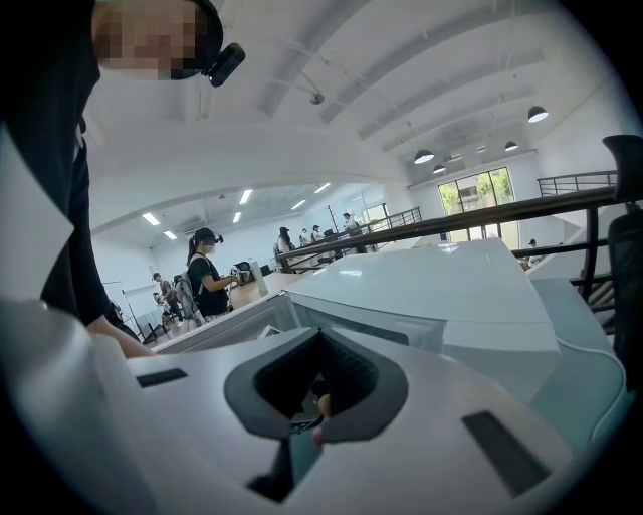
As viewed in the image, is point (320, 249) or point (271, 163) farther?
point (271, 163)

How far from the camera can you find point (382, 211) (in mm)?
5019

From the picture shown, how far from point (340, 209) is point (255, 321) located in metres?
5.425

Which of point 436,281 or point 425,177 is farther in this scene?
point 425,177

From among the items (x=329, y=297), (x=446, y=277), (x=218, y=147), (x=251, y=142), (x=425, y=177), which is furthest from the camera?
(x=425, y=177)

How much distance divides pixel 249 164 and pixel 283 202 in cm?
346.5

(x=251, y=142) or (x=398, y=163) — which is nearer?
(x=251, y=142)

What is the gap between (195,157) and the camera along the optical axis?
63.15 inches

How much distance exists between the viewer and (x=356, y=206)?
5.305m

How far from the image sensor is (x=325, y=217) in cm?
540.1

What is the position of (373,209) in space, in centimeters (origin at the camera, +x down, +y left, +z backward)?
(-159.5, -184.4, -513.2)

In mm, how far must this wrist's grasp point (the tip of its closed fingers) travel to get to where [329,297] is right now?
152

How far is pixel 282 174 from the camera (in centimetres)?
254.5

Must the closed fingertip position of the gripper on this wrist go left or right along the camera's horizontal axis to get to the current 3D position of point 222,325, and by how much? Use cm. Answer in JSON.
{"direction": "left", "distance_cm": 20.4}

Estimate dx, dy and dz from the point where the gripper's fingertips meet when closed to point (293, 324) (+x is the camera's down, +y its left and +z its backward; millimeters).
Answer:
(126, 64, -261)

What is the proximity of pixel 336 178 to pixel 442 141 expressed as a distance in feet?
14.818

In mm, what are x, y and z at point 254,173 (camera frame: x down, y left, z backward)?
(-1336, 1097, -2219)

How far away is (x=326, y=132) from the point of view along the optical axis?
3.233 metres

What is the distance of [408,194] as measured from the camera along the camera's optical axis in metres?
5.731

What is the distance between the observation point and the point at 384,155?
4940 millimetres

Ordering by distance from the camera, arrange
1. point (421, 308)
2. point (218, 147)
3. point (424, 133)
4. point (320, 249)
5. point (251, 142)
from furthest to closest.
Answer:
point (424, 133) → point (251, 142) → point (218, 147) → point (320, 249) → point (421, 308)

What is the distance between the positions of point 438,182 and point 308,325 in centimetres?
722.1

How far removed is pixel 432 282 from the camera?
18.4 cm

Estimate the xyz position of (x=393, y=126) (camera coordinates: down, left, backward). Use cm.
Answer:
(-370.6, -207.8, -337.3)

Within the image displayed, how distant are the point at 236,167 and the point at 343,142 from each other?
3.018 m

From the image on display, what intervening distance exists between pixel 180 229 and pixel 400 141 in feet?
27.660

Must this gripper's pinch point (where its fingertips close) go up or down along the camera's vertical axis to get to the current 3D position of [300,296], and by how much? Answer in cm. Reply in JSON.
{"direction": "down", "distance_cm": 3.6}
